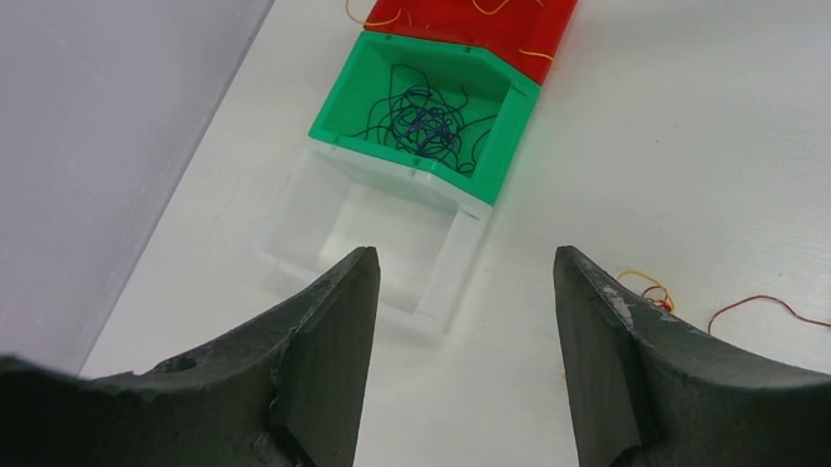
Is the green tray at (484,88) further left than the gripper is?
Nope.
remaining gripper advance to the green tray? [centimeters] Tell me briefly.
That'd be 32.4 centimeters.
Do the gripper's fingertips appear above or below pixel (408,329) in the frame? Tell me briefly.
The gripper's fingertips appear above pixel (408,329) in the frame.
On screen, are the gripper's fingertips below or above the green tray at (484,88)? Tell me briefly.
In the image, the gripper's fingertips are below the green tray at (484,88).
